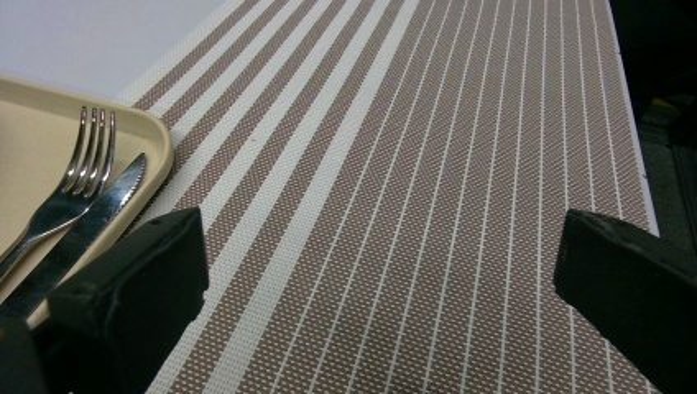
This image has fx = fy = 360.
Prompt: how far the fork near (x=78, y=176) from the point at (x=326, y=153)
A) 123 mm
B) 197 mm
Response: A

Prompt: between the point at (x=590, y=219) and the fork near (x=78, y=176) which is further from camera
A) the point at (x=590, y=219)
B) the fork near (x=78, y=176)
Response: B

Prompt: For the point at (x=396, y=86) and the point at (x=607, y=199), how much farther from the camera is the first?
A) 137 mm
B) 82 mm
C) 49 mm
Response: C

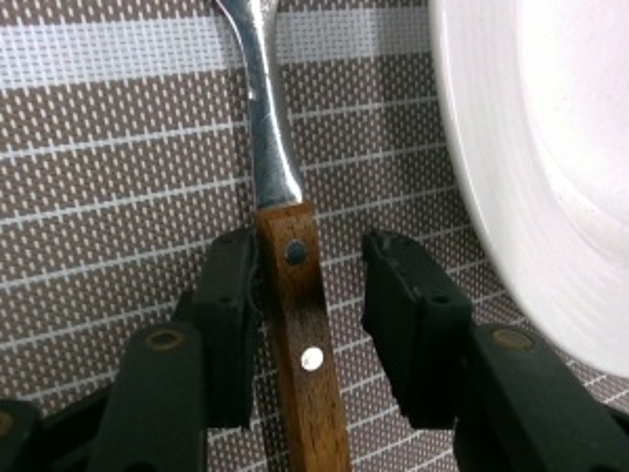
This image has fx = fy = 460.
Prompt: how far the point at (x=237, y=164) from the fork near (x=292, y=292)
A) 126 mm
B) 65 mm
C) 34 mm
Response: C

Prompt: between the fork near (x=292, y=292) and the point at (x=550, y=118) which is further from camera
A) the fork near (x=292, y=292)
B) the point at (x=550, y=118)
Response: B

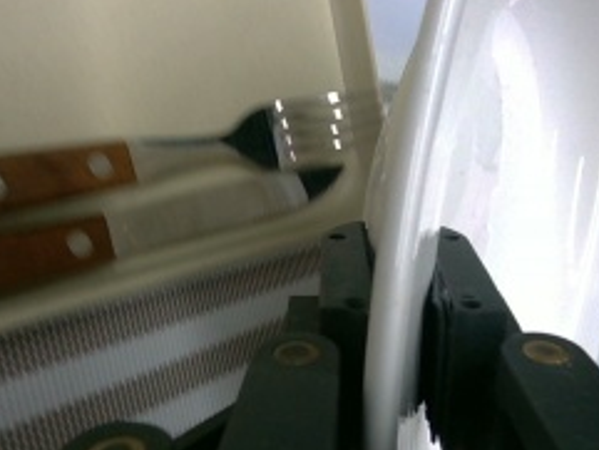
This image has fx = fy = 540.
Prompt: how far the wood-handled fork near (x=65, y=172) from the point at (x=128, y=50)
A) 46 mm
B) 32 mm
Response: A

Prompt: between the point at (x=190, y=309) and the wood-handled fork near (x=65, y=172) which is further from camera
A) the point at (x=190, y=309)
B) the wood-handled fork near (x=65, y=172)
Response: A

